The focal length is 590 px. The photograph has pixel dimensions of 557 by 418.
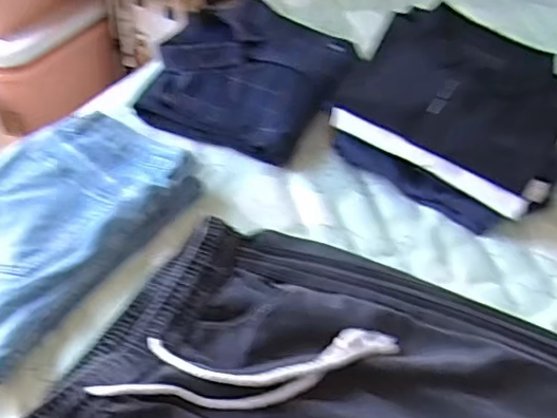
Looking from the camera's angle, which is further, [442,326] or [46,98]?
[46,98]

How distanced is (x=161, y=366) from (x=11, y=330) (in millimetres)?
161

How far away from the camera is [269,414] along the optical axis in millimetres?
561

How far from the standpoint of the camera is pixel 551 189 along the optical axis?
79.4 centimetres

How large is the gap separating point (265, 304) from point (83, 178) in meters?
0.287

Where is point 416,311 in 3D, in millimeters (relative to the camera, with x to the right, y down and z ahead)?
(146, 111, 647)

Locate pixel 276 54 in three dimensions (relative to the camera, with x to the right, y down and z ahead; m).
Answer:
(-0.004, -0.230, 0.889)

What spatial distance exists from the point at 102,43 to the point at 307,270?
91.9 cm

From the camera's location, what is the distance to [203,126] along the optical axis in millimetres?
833

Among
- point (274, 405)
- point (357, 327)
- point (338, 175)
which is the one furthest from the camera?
point (338, 175)

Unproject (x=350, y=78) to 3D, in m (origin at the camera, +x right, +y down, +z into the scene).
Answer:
(0.096, -0.177, 0.821)

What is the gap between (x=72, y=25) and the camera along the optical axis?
1290 mm

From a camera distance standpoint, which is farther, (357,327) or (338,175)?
(338,175)

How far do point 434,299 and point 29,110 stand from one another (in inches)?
38.75

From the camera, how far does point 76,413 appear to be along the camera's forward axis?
1.774ft

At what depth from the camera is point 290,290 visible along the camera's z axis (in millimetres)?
647

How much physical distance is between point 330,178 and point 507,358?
12.69 inches

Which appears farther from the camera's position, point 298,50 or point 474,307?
point 298,50

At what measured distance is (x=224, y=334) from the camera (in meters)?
0.615

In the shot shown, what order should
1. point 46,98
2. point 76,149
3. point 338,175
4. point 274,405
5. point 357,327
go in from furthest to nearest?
point 46,98 → point 338,175 → point 76,149 → point 357,327 → point 274,405

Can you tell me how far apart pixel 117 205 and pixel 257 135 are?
0.760 feet

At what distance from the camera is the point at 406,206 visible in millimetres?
803

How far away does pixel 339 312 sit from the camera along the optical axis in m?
0.639
